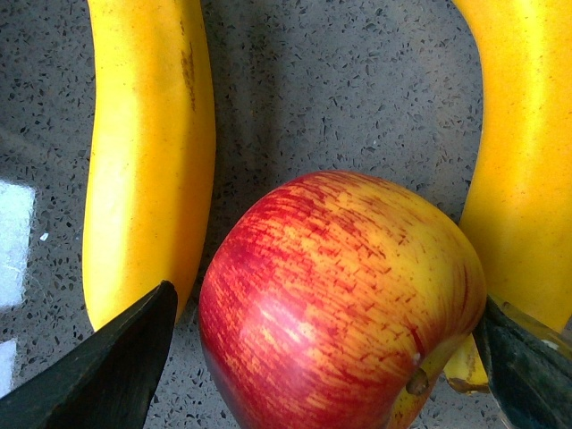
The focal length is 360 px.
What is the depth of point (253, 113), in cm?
14.3
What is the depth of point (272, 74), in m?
0.145
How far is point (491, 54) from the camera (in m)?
0.132
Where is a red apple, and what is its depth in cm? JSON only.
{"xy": [340, 296], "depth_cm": 6.9}
